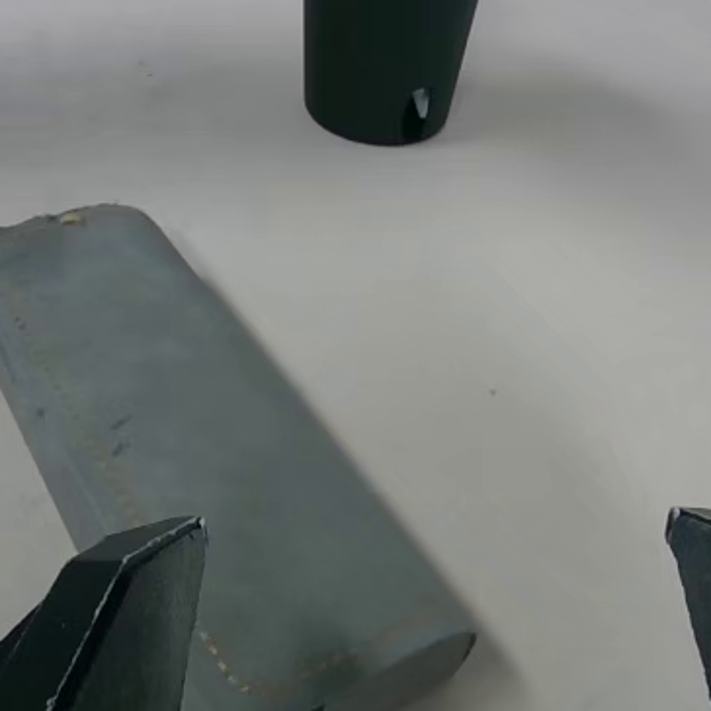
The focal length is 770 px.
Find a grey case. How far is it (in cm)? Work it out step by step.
Location: (155, 413)
Edges: (73, 534), (310, 415)
Size in pixels = √((310 - 73)² + (534 - 415)²) = 265 px
Physical size ≈ 5.3 cm
Depth = focal length × physical size / size in pixels = 770 × 5.3 / 265 = 15.4 cm
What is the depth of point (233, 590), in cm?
12.8
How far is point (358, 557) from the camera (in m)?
0.135
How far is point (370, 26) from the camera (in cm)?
24.6
